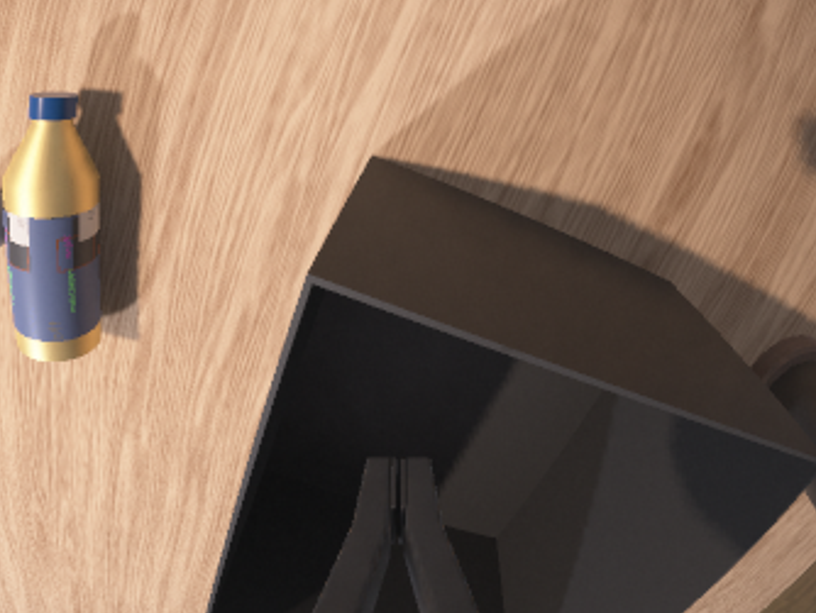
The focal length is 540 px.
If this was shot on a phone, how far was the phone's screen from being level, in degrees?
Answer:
26
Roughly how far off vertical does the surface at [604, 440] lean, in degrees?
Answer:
0
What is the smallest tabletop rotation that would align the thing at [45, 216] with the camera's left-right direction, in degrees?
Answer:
77
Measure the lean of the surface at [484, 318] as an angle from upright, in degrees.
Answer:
0
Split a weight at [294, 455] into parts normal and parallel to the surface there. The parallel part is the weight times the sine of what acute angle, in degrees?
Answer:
0
